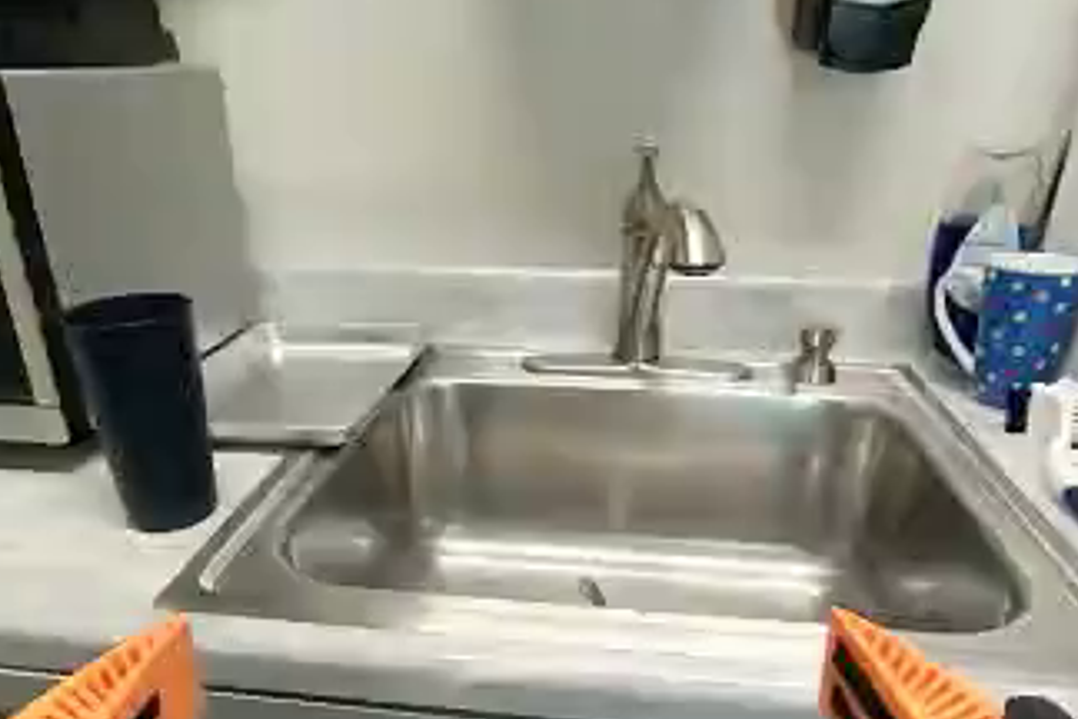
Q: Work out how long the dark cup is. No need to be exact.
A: 0.18 m
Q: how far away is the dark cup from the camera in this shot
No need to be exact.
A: 0.54 m
